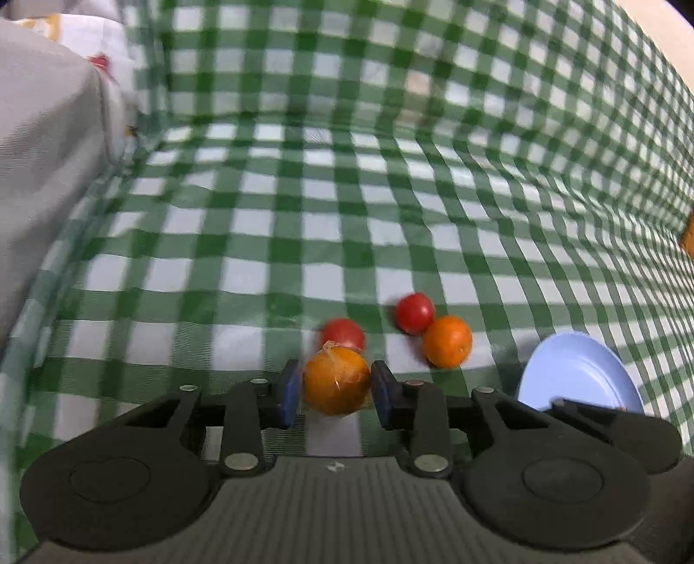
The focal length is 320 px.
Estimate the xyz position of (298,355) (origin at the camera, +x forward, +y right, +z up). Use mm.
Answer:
(212, -27, -44)

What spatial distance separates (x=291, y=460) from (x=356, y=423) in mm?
143

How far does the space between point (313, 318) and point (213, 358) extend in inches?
3.00

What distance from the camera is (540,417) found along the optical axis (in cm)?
7.1

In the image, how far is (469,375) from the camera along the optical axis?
0.759ft

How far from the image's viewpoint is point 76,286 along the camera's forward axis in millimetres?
193

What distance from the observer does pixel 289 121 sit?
1.250 feet

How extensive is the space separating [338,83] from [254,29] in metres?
0.131

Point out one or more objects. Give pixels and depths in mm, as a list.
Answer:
- green checked cloth (347, 195): 318 mm
- red tomato (343, 333): 206 mm
- plastic-wrapped orange (336, 382): 143 mm

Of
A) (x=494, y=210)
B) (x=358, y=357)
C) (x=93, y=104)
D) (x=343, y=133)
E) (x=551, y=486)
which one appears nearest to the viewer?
(x=551, y=486)

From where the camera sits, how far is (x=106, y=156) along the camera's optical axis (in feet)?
0.857

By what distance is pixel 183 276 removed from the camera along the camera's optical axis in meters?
0.224

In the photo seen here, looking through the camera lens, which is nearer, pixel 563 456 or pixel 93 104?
pixel 563 456

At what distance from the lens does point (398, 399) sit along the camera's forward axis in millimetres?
101

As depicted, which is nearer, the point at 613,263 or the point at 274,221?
the point at 274,221

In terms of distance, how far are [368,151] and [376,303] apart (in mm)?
219

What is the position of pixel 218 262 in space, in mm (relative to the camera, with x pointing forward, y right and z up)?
(238, -93, 21)

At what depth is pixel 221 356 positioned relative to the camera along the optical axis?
0.197 m
